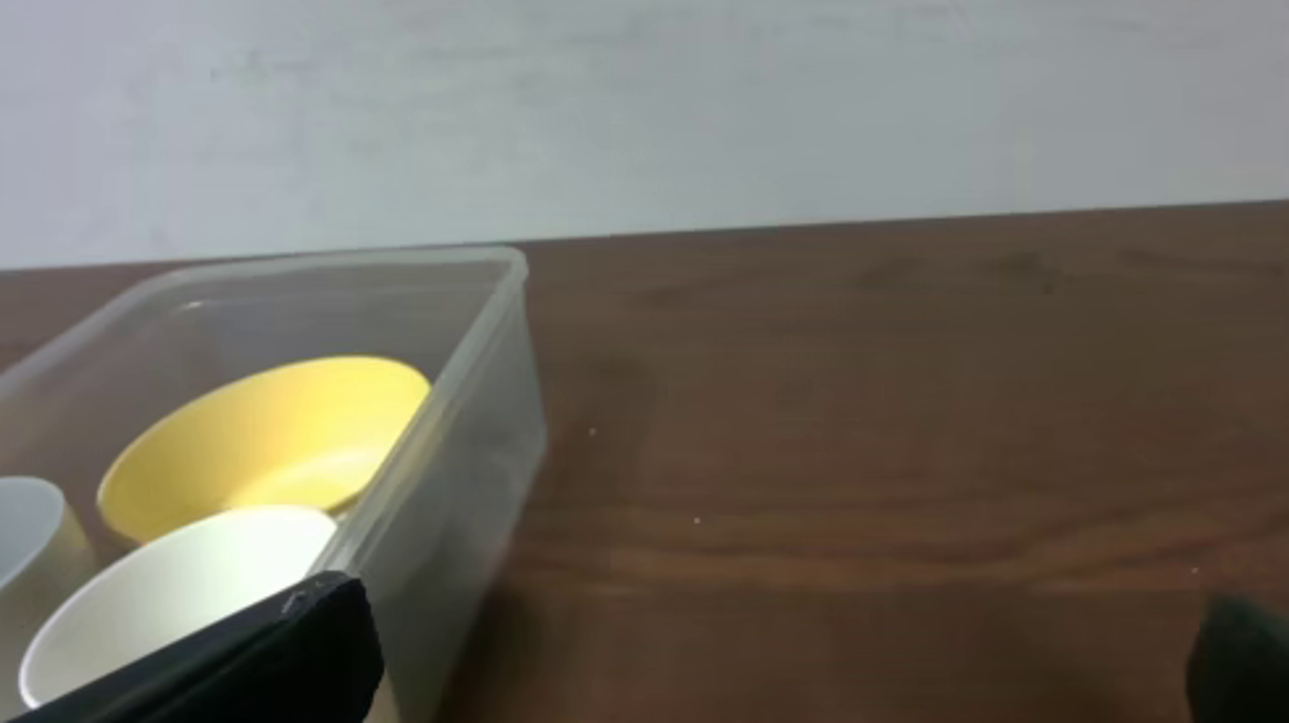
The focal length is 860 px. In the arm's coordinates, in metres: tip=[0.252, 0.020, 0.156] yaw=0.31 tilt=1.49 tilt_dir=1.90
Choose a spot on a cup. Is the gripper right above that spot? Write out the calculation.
Cup: pixel (46, 566)
Spot straight below the gripper: below the image
Error right in the image: about -0.233 m
Error up in the image: about 0.122 m
Image right, in the arm's axes = (cos(yaw), sin(yaw)) = (cos(0.31), sin(0.31)) = (0.952, 0.305)
Image up, in the arm's axes = (-sin(yaw), cos(yaw)) = (-0.305, 0.952)
Move = error right * image right + error up * image up = -0.233 * (0.952, 0.305) + 0.122 * (-0.305, 0.952) = (-0.259, 0.045) m
Goal = tip + move = (0.252, 0.020) + (-0.259, 0.045) = (-0.007, 0.065) m
Distance to move = sqrt((-0.259)^2 + 0.045^2) = 0.263 m
Lined up (within 0.02 m)? 0.263 >= 0.02, so no
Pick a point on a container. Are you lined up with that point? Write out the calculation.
Container: pixel (209, 324)
Spot straight below the gripper: below the image
Error right in the image: about -0.269 m
Error up in the image: about 0.270 m
Image right, in the arm's axes = (cos(yaw), sin(yaw)) = (cos(0.31), sin(0.31)) = (0.952, 0.305)
Image up, in the arm's axes = (-sin(yaw), cos(yaw)) = (-0.305, 0.952)
Move = error right * image right + error up * image up = -0.269 * (0.952, 0.305) + 0.270 * (-0.305, 0.952) = (-0.338, 0.175) m
Goal = tip + move = (0.252, 0.020) + (-0.338, 0.175) = (-0.086, 0.195) m
Distance to move = sqrt((-0.338)^2 + 0.175^2) = 0.381 m
Lined up (within 0.02 m)? 0.381 >= 0.02, so no
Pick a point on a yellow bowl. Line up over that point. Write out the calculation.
Yellow bowl: pixel (285, 437)
Spot straight below the gripper: below the image
Error right in the image: about -0.225 m
Error up in the image: about 0.226 m
Image right, in the arm's axes = (cos(yaw), sin(yaw)) = (cos(0.31), sin(0.31)) = (0.952, 0.305)
Image up, in the arm's axes = (-sin(yaw), cos(yaw)) = (-0.305, 0.952)
Move = error right * image right + error up * image up = -0.225 * (0.952, 0.305) + 0.226 * (-0.305, 0.952) = (-0.283, 0.147) m
Goal = tip + move = (0.252, 0.020) + (-0.283, 0.147) = (-0.031, 0.167) m
Distance to move = sqrt((-0.283)^2 + 0.147^2) = 0.319 m
Lined up already (within 0.02 m)? 0.319 >= 0.02, so no
